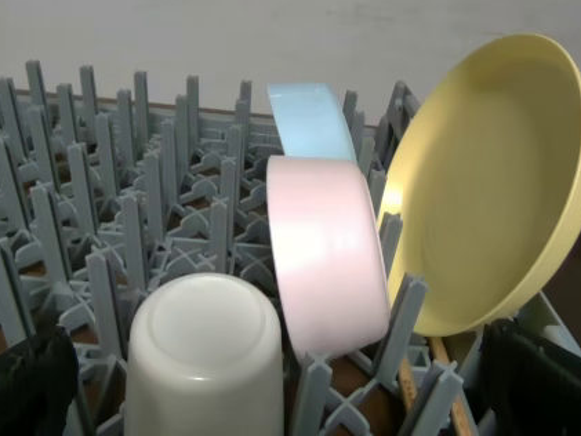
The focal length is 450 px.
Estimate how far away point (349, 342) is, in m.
0.215
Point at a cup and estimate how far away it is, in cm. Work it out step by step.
Location: (204, 352)
Opposite edges: (129, 354), (282, 354)
Span in pixels = 282 − 129 = 153 px
True span ≈ 5.7 cm
Distance = focal length × true span / span in pixels = 450 × 5.7 / 153 = 16.8 cm
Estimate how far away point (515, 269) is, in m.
0.216
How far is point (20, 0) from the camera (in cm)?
55.4
